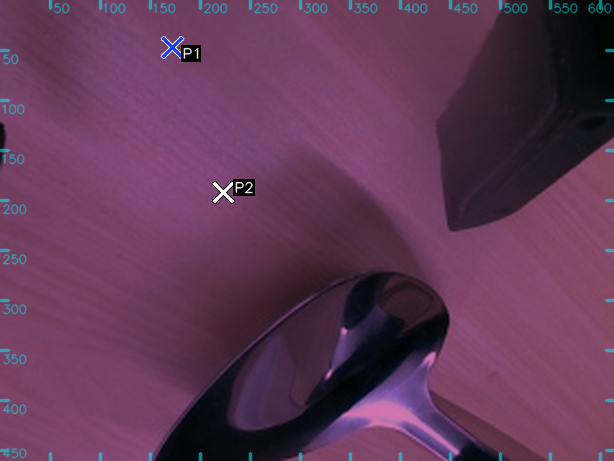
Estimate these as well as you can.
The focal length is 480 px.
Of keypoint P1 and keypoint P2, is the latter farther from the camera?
yes

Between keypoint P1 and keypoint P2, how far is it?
0.041m

